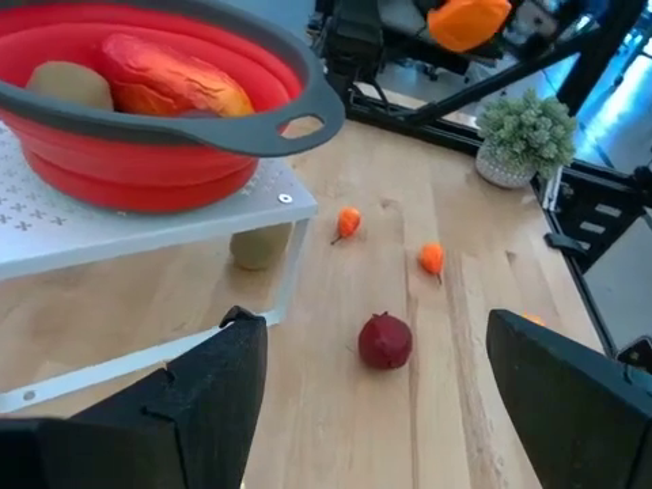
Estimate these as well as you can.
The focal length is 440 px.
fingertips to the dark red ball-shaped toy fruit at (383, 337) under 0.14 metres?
No.
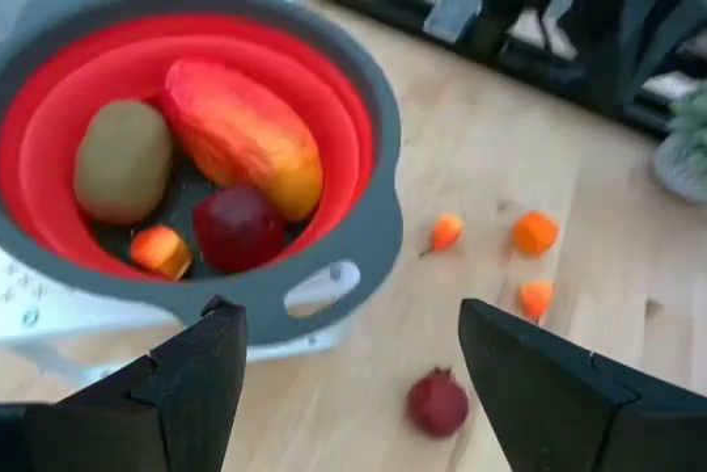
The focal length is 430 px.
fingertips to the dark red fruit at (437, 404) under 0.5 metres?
Yes.
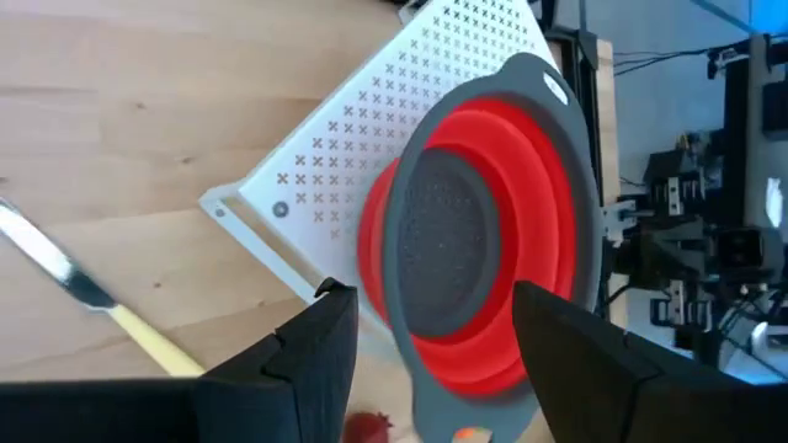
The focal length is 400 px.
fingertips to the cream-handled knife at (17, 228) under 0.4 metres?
Yes.
